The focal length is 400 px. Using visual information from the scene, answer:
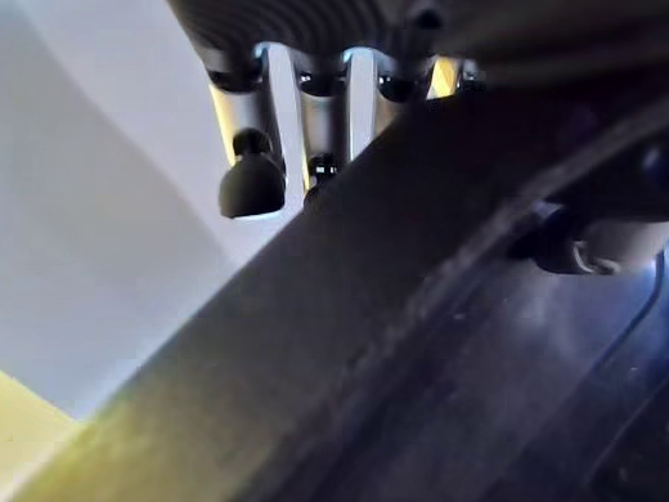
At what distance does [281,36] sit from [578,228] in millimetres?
60

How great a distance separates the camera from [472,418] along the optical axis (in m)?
0.106

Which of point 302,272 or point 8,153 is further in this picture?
point 8,153

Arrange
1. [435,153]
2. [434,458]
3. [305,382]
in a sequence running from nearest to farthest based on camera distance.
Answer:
1. [305,382]
2. [435,153]
3. [434,458]

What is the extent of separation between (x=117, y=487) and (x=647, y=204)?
0.079 m

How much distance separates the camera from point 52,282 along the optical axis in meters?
0.593

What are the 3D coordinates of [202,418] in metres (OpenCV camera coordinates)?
(-0.014, 0.018, 0.043)

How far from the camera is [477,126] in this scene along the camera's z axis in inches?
2.41

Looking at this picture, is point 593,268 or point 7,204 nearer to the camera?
point 593,268

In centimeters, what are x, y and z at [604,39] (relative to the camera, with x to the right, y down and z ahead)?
(3.0, -2.3, 4.5)

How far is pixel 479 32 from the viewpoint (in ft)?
0.168

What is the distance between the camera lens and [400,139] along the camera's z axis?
6.6 cm

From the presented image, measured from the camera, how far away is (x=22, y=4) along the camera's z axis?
54.5 cm

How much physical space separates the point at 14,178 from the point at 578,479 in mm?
694

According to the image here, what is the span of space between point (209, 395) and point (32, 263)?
26.53 inches

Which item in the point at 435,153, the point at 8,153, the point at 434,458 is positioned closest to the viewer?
the point at 435,153

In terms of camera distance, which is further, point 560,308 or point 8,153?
point 8,153

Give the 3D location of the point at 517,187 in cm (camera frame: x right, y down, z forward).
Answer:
(2.4, -0.8, 5.2)

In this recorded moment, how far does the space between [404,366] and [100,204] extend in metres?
0.635

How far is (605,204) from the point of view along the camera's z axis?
0.064 meters

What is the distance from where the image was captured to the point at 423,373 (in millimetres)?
87

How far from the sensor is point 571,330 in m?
0.118

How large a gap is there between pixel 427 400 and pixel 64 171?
64.3cm
